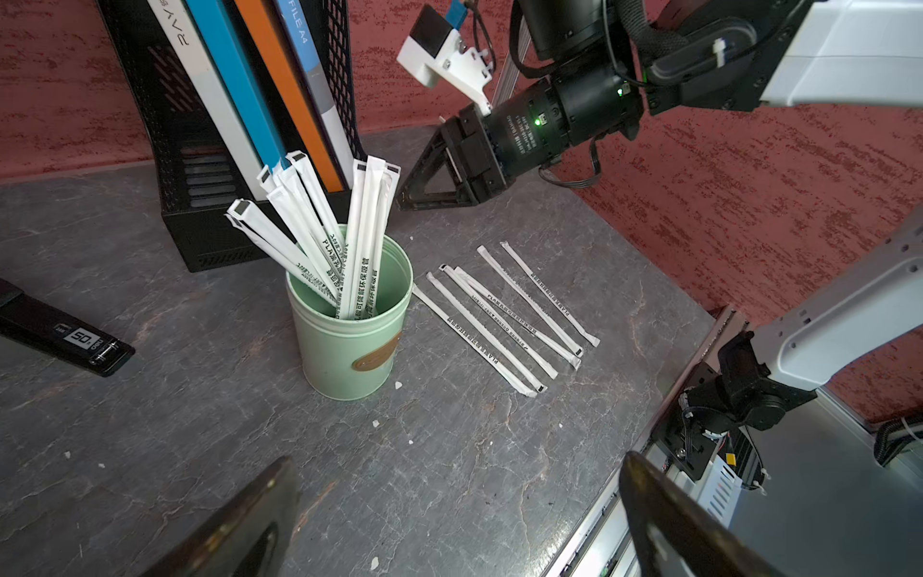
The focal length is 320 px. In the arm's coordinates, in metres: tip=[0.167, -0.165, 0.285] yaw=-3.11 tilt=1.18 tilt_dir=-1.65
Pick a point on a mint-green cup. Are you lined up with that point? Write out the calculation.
Mint-green cup: pixel (347, 349)
Where the gripper would land if lowered straight down: (378, 540)
Gap right in the picture ~ -0.054 m
Gap up in the picture ~ 0.118 m
Picture right, in the arm's axes = (cos(yaw), sin(yaw)) = (cos(-3.11), sin(-3.11)) = (-1.000, -0.032)
Picture up, in the arm's axes = (-sin(yaw), cos(yaw)) = (0.032, -1.000)
Move = gap right * picture right + gap up * picture up = -0.054 * (-1.000, -0.032) + 0.118 * (0.032, -1.000) = (0.058, -0.116) m
New position = tip + move = (0.167, -0.165) + (0.058, -0.116) = (0.225, -0.281) m
Length of the move = sqrt(0.058**2 + (-0.116)**2) = 0.130 m
Lined up (within 0.02 m)? 0.130 >= 0.02, so no
